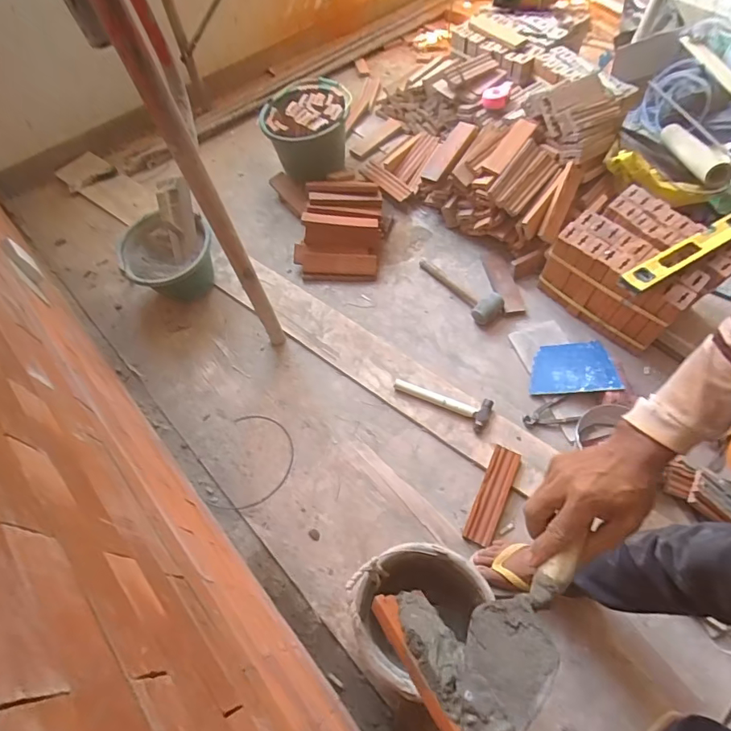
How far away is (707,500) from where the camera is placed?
40.28 inches

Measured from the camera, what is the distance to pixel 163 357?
132.5 centimetres

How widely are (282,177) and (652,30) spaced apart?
1.443m

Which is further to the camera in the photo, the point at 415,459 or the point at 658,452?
the point at 415,459

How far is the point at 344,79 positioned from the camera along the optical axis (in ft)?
6.425

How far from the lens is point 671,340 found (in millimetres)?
1215

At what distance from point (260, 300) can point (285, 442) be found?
364 millimetres

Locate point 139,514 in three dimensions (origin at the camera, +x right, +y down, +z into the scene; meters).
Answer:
(-0.291, 0.192, 0.594)

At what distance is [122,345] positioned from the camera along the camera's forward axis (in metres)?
1.334

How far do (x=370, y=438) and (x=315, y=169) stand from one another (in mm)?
1006

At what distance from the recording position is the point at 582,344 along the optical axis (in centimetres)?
123.4

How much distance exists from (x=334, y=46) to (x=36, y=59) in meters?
1.092

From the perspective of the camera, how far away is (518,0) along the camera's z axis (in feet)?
4.991

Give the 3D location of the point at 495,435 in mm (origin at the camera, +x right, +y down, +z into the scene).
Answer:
(326, 177, 1154)

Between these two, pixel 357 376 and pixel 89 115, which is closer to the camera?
pixel 357 376

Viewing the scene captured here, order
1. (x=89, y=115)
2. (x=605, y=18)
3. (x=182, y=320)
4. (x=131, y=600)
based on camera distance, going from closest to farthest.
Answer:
1. (x=131, y=600)
2. (x=182, y=320)
3. (x=89, y=115)
4. (x=605, y=18)

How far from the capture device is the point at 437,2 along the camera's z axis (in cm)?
215.5

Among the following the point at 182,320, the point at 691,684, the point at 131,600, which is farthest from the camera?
the point at 182,320

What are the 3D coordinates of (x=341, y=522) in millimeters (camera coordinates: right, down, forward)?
(-56, 370, 1083)

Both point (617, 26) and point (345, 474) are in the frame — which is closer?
point (345, 474)

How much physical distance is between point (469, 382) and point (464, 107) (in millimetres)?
971

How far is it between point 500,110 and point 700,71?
68.1 cm

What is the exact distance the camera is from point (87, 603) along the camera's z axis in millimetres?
333
